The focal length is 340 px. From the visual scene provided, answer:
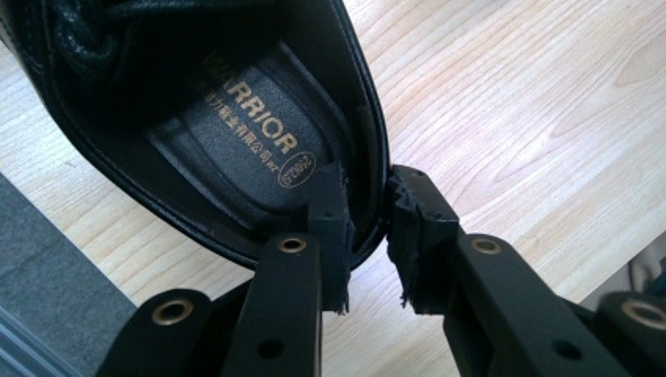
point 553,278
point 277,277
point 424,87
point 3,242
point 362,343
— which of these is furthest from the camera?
point 3,242

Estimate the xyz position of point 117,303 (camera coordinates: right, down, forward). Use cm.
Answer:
(-53.3, 28.4, 83.5)

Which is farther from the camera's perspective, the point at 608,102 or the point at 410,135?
the point at 608,102

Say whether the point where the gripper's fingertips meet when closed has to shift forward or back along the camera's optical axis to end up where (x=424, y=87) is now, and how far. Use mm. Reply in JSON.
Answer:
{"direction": "forward", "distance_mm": 86}

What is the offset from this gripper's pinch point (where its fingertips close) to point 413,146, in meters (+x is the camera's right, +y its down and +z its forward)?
(0.038, -0.027, 0.090)

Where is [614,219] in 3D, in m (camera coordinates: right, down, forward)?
(0.208, 0.022, 0.250)

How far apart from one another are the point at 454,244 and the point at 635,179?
0.26 meters

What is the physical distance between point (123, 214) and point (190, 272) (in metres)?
0.05

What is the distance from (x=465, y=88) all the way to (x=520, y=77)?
0.129 ft

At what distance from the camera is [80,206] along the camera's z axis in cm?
16.9

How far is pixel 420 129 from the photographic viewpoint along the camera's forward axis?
20.1cm

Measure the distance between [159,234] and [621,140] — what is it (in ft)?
1.01

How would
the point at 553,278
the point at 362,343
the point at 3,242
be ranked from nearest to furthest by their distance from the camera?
the point at 362,343
the point at 553,278
the point at 3,242

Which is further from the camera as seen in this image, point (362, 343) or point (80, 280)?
point (80, 280)

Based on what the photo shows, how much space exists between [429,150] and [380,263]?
7.6cm

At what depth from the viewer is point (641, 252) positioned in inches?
10.45

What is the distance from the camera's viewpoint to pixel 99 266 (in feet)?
0.57

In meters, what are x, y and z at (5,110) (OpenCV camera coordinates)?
(-0.150, -0.036, 0.155)

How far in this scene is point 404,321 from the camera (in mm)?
224

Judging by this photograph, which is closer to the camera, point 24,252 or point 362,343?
point 362,343

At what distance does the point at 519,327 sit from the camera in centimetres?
5.3

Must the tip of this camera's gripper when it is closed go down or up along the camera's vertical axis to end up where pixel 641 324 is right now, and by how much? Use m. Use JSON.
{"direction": "down", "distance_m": 0.020}

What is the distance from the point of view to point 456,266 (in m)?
0.07

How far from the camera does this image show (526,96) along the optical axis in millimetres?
214

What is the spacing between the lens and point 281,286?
0.207ft

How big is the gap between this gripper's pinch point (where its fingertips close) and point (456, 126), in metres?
0.12

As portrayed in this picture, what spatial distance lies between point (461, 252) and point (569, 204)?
0.21m
